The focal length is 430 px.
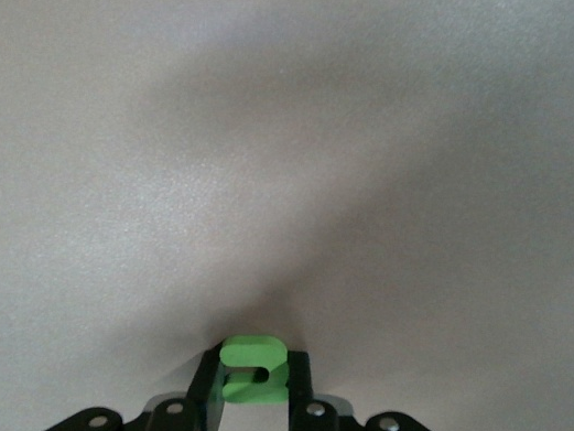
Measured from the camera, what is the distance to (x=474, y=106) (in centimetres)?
14.1

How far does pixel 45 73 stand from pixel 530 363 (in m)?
0.20

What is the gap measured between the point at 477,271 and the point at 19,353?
0.554ft

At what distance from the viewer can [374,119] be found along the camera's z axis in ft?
0.47

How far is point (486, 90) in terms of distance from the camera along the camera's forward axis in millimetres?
141

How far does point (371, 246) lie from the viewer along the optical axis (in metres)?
0.15

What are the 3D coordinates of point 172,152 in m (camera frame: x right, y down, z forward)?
(-0.039, -0.021, 0.144)

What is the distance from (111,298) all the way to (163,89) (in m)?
0.07

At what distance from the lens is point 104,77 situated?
140 mm

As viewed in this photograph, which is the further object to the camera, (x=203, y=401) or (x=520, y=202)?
(x=520, y=202)

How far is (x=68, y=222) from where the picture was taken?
147 millimetres

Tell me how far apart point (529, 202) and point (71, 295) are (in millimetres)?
164

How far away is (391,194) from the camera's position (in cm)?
14.6

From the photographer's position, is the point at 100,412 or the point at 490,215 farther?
the point at 490,215

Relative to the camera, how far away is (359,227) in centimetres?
14.7

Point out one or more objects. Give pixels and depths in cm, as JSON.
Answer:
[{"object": "green letter", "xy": [253, 370], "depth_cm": 15.5}]

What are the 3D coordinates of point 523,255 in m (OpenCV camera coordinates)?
(0.082, 0.014, 0.148)
